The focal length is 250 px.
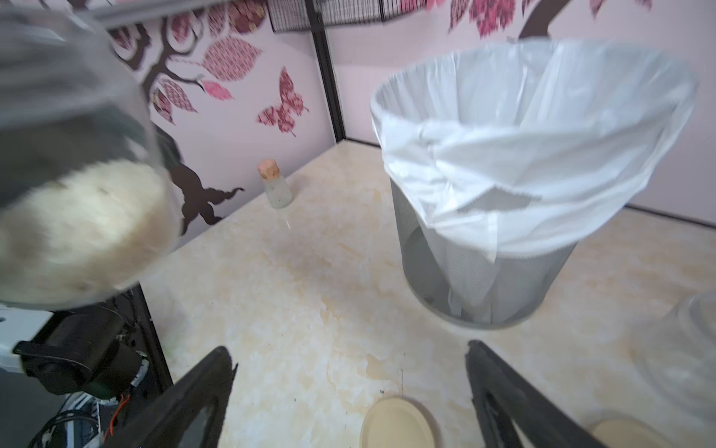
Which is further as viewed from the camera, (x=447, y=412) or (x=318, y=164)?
(x=318, y=164)

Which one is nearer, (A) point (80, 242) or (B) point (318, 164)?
(A) point (80, 242)

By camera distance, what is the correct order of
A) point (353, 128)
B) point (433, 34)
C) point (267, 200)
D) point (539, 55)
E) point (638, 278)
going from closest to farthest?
point (539, 55), point (638, 278), point (433, 34), point (267, 200), point (353, 128)

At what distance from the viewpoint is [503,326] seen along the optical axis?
1.131ft

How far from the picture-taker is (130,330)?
17.91 inches

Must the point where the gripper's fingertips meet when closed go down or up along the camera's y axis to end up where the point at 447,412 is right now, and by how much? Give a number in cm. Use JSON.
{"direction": "down", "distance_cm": 16.7}

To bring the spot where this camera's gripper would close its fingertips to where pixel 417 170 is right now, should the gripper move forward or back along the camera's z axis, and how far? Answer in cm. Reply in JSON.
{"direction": "forward", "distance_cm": 12.0}

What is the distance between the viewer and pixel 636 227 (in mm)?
429

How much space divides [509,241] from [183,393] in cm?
22.8

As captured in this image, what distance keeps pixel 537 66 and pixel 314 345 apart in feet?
1.570

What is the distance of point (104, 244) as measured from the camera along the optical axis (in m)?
0.113

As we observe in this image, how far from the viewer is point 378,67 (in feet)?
2.324

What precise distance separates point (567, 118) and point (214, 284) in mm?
637

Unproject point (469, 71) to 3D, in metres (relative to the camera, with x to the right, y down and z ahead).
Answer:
(0.172, -0.191, 0.357)

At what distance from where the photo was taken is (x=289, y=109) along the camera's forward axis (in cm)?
79.1

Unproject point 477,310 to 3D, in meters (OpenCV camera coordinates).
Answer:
(0.170, 0.117, 0.331)

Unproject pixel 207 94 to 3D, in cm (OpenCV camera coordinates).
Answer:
(-35.6, -28.2, 62.9)

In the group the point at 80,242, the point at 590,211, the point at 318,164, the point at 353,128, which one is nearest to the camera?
the point at 80,242

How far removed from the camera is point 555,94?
31.7 cm

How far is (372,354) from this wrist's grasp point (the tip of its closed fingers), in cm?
29.9

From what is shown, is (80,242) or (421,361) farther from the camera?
(421,361)

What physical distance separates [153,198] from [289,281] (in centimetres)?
37.9

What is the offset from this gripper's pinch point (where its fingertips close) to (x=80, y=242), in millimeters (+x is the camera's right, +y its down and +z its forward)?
(-118, -39, 14)

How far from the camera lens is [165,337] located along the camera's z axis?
0.448 metres

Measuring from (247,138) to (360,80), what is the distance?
0.377 metres

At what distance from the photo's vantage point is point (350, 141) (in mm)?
904

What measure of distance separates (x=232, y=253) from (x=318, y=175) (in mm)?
326
